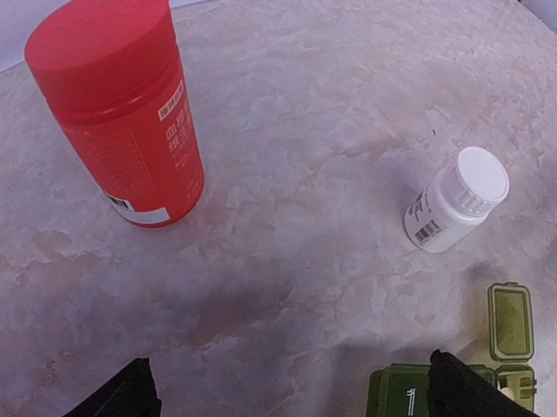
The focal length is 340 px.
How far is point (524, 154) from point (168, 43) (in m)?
0.259

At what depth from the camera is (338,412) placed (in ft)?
0.436

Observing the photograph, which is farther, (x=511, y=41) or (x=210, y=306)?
(x=511, y=41)

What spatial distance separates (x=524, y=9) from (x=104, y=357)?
67.1 centimetres

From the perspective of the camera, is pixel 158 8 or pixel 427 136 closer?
pixel 158 8

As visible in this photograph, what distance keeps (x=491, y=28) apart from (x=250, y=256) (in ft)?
1.284

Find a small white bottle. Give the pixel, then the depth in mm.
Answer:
(457, 200), 134 mm

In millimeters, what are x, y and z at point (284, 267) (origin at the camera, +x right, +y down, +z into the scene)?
(3, 29, 165)

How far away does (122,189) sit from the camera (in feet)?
0.433

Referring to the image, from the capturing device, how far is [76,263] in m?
0.156

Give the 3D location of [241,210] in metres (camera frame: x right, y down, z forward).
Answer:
(-0.019, 0.001, 0.178)

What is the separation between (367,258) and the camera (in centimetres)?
16.9

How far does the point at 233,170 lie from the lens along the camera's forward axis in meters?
0.189

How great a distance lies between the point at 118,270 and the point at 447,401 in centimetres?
15.3

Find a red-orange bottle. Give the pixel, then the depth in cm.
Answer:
(123, 104), 9.5 cm

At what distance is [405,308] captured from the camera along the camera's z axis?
0.517 ft

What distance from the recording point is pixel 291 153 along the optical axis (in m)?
0.197

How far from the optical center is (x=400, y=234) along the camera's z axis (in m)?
0.177
